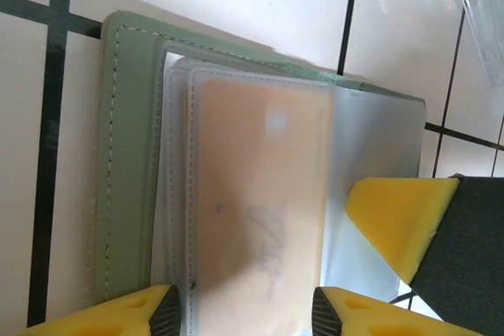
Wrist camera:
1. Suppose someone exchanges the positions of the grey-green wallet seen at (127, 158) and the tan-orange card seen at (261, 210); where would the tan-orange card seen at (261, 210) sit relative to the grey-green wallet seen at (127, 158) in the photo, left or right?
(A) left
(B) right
A
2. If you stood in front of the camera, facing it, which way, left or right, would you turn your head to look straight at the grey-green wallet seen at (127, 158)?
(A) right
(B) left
A
